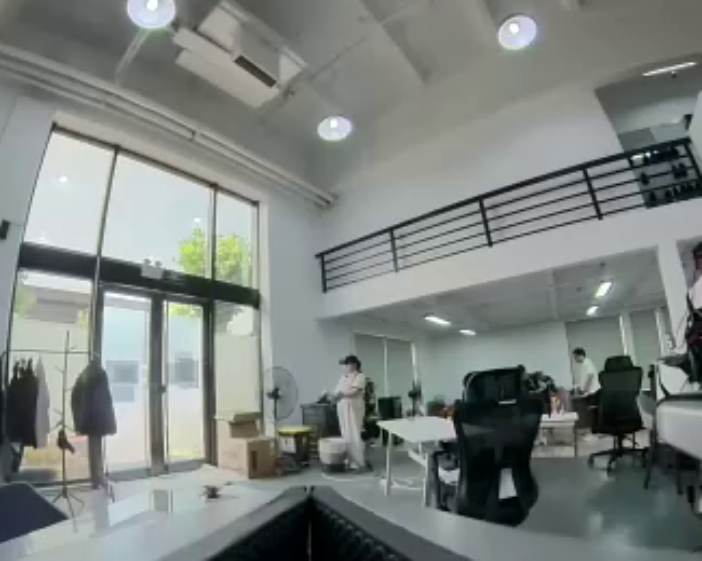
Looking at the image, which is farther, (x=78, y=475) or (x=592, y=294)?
(x=592, y=294)

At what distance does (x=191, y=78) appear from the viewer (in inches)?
172.05

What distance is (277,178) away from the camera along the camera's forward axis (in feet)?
18.71

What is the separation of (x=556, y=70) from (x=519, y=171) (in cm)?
187.1

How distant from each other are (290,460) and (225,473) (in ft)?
2.94

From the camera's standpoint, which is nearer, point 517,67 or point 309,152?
point 517,67

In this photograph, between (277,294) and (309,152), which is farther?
(309,152)

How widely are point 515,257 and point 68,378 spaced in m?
5.81

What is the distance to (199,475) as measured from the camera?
11.006 feet

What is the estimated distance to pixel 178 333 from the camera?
4073mm

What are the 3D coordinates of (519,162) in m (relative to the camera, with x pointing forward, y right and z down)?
(4.606, 2.476, -1.760)

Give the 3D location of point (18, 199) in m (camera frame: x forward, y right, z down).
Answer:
(2.551, -3.602, -1.064)

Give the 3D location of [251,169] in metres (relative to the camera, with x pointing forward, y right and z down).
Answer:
(5.409, -1.662, -1.955)

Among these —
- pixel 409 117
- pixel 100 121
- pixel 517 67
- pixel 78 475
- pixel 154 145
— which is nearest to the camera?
pixel 78 475

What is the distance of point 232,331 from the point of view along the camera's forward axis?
475.2 centimetres

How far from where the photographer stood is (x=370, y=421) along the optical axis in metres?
4.77

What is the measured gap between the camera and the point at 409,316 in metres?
6.59

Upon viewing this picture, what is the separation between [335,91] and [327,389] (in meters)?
5.25

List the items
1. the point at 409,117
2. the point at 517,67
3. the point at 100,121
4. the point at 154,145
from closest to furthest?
the point at 100,121, the point at 154,145, the point at 517,67, the point at 409,117

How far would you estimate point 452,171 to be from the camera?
5.21 metres

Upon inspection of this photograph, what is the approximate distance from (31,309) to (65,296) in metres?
0.43

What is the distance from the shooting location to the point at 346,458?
12.925 feet

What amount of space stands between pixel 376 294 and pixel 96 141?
4.89 meters
